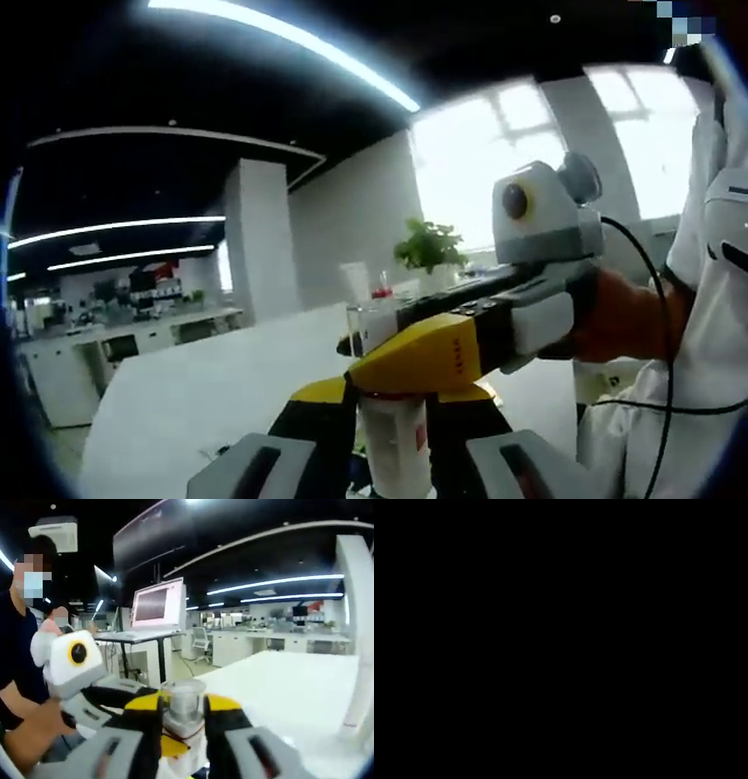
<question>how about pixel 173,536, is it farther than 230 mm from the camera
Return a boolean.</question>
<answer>true</answer>
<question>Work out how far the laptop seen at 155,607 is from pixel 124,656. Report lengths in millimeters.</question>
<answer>937 mm</answer>
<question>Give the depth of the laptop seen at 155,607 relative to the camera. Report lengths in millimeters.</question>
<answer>695 mm</answer>
